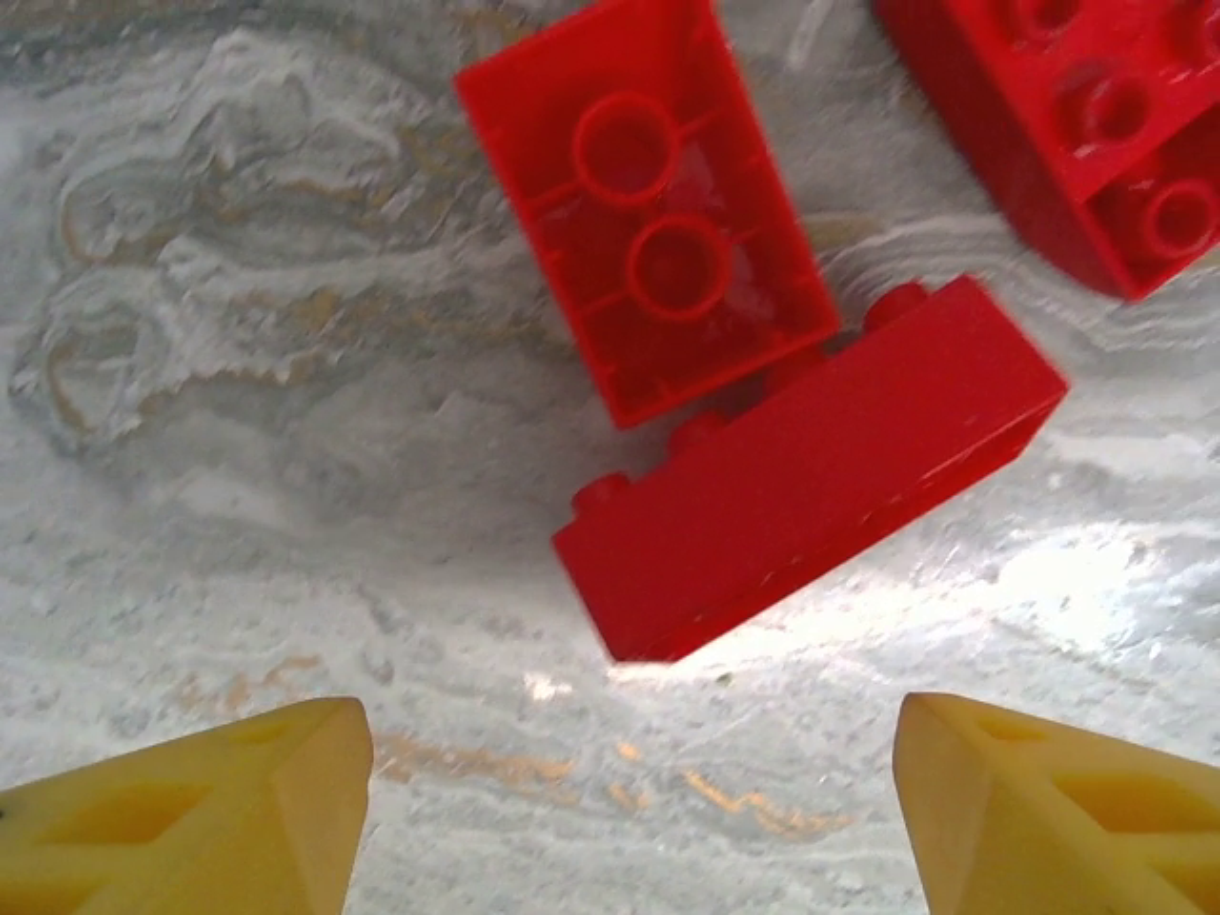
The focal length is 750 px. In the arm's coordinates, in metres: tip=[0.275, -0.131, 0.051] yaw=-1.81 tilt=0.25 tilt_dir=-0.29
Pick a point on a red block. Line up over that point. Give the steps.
Red block: pixel (616, 124)
Spot straight below the gripper: (626, 617)
Gap right in the image ≈ -0.002 m
Gap up in the image ≈ 0.075 m
Image right, in the arm's axes = (cos(yaw), sin(yaw)) = (cos(-1.81), sin(-1.81)) = (-0.237, -0.972)
Image up, in the arm's axes = (-sin(yaw), cos(yaw)) = (0.972, -0.237)
Move = gap right × image right + gap up × image up = -0.002 × (-0.237, -0.972) + 0.075 × (0.972, -0.237) = (0.073, -0.016) m
Target = tip + move = (0.275, -0.131) + (0.073, -0.016) = (0.348, -0.147) m
Distance to move = √(0.073² + (-0.016)²) = 0.075 m
Lined up to begin with (within 0.02 m)? 0.075 ≥ 0.02, so no
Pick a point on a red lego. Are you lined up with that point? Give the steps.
Red lego: pixel (1077, 103)
Spot straight below the gripper: (626, 617)
Gap right in the image ≈ 0.056 m
Gap up in the image ≈ 0.079 m
Image right, in the arm's axes = (cos(yaw), sin(yaw)) = (cos(-1.81), sin(-1.81)) = (-0.237, -0.972)
Image up, in the arm's axes = (-sin(yaw), cos(yaw)) = (0.972, -0.237)
Move = gap right × image right + gap up × image up = 0.056 × (-0.237, -0.972) + 0.079 × (0.972, -0.237) = (0.064, -0.073) m
Target = tip + move = (0.275, -0.131) + (0.064, -0.073) = (0.339, -0.204) m
Distance to move = √(0.064² + (-0.073)²) = 0.097 m
Lined up (within 0.02 m)? 0.097 ≥ 0.02, so no
